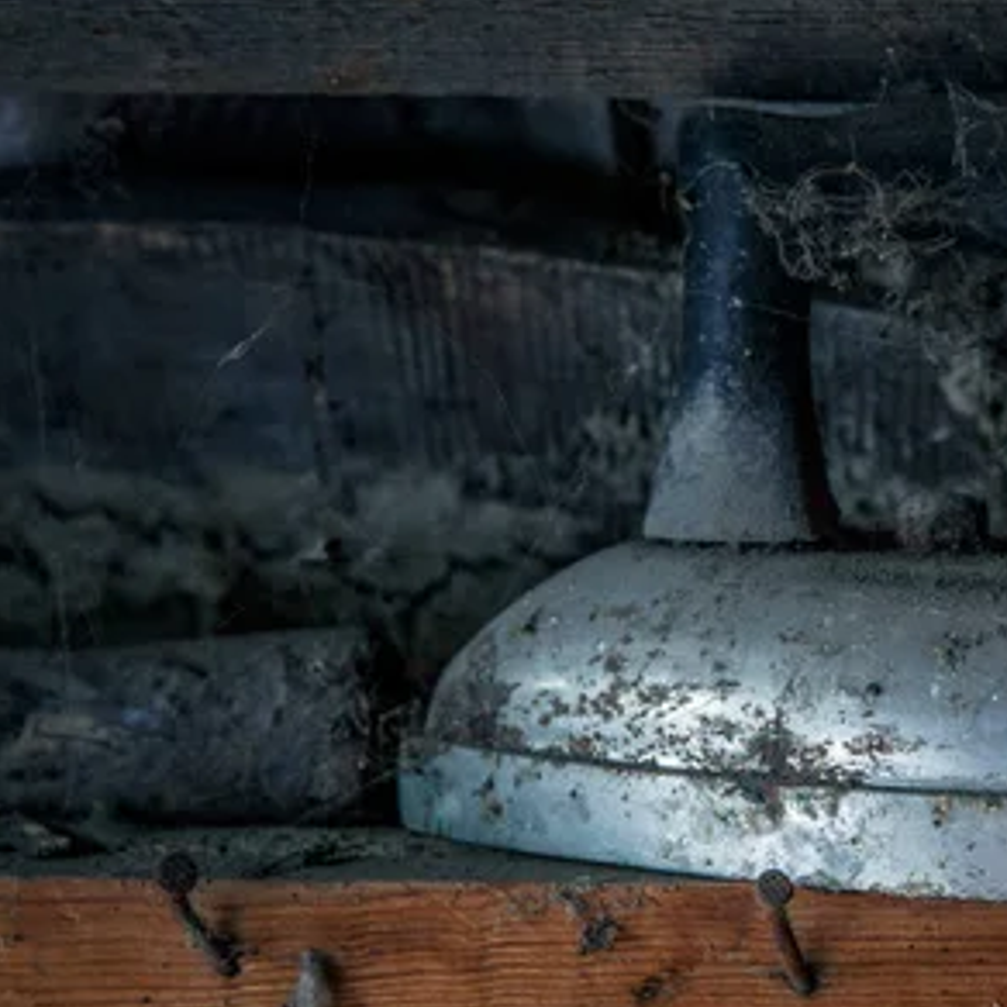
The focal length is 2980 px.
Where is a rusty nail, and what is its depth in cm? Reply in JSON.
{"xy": [191, 922], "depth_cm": 45.0}
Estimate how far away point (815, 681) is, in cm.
43.8
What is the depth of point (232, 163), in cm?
55.2
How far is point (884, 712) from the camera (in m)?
0.432
